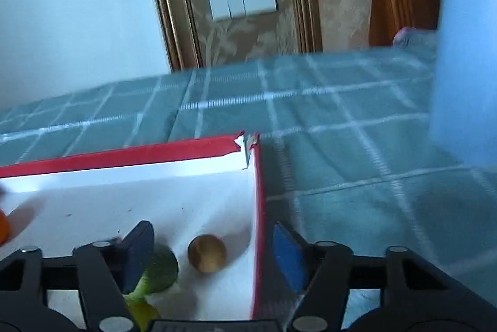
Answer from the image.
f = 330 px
Not the length, the width: how wide is the small round brown fruit located at column 206, row 250?
Answer:
25 mm
What's the length of the vector from the small round brown fruit located at column 206, row 250 to the pale blue kettle located at column 476, row 112?
[A] 256 mm
[B] 155 mm
[C] 700 mm
[D] 423 mm
Answer:
A
Checking: how far is the pale blue kettle from my camera right now?
[A] 108 mm
[B] 223 mm
Answer:
B
